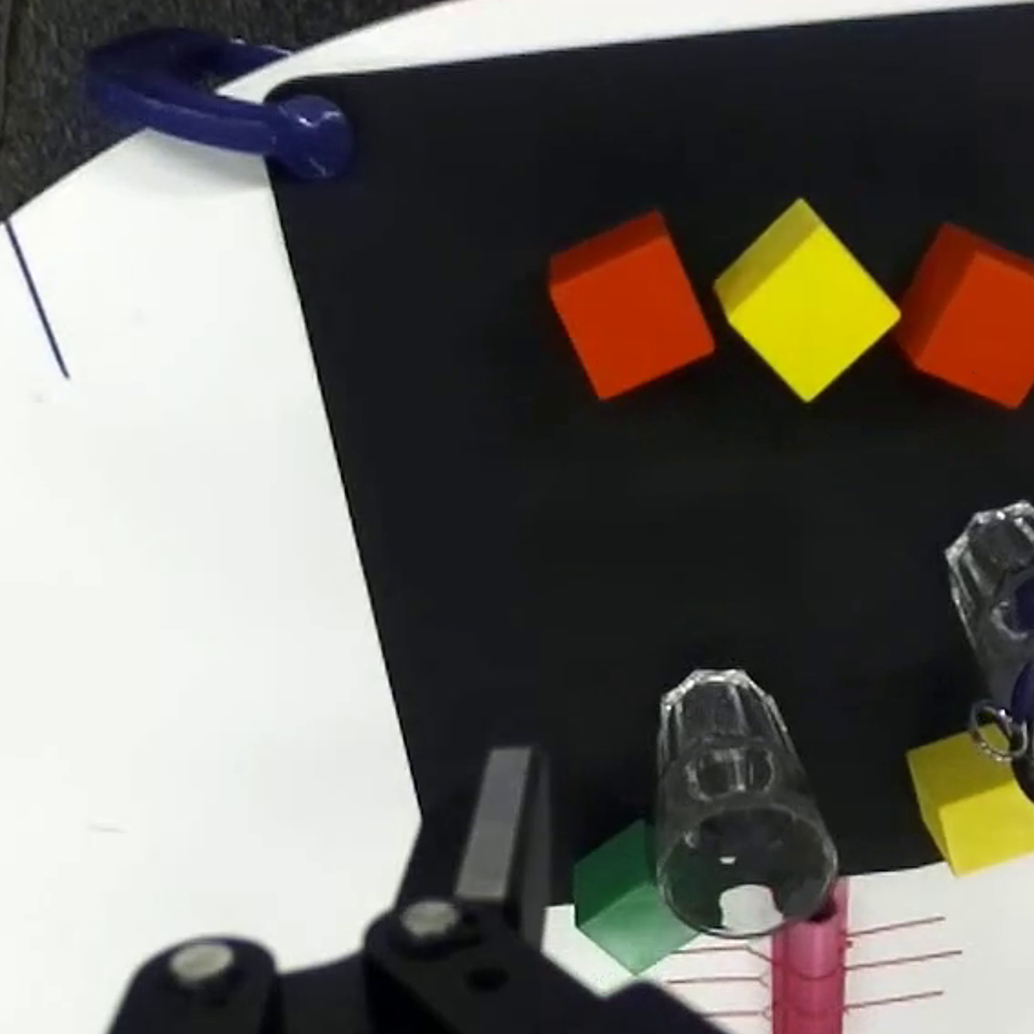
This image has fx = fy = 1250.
3.7 centimetres wide hole, the yellow cube at (806,309) pass or not
=> no
depth of the yellow cube at (806,309)
Roughly is fine. Write numbers in words.
=> forty-eight centimetres
